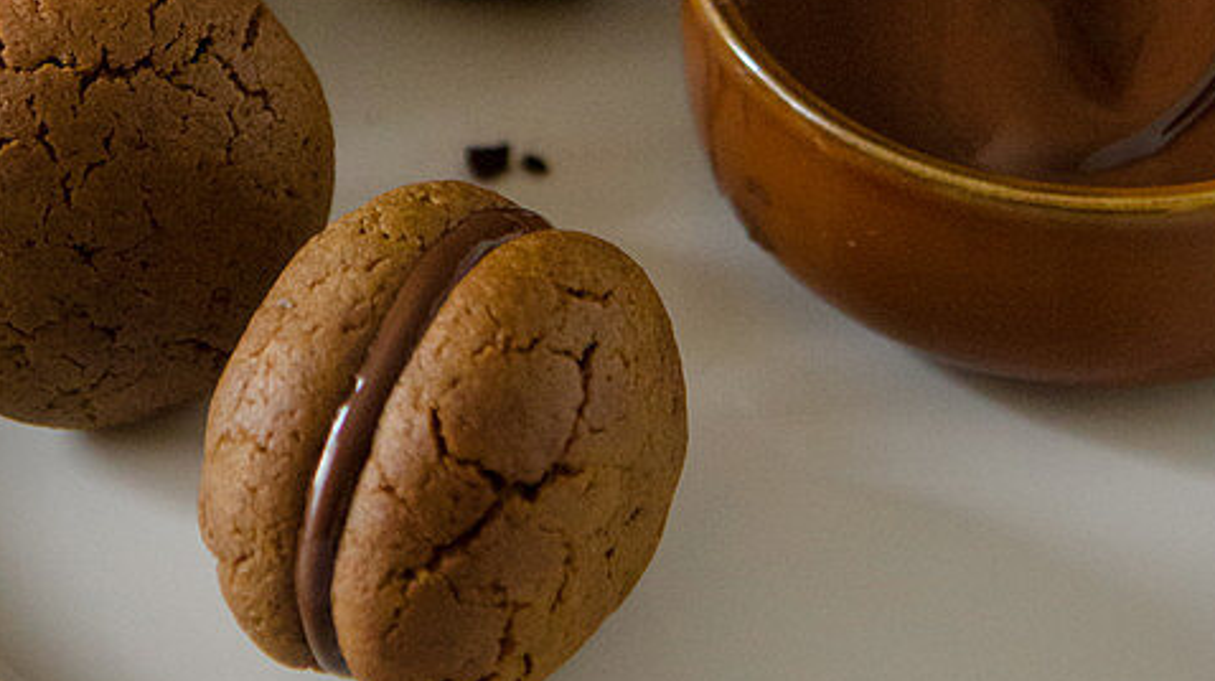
Input: dist the brown ceramic bowl located at [1086, 232] to the chocolate sandwich cookie located at [441, 448]? (Unit: inches)
Output: Around 2.6 inches.
Input: 0.96 inches of clearance, enough for the chocolate sandwich cookie located at [441, 448]? Answer yes or no.
Output: no
Input: From this vantage point, how far off is the brown ceramic bowl? (Unit: inches)
Output: It's roughly 14.7 inches from the lens.
